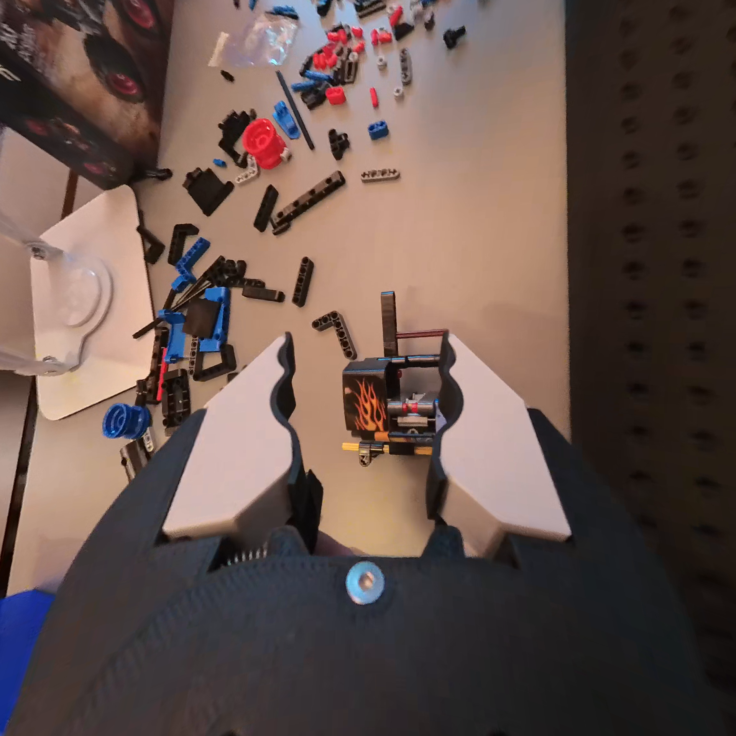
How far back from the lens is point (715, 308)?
15.2 centimetres, roughly.
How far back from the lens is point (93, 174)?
31.4 centimetres, roughly.
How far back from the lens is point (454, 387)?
9.8 centimetres, roughly.
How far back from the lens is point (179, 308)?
28.2 centimetres, roughly.
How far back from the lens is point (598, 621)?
4.8 centimetres, roughly.
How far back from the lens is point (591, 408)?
16.8 centimetres, roughly.
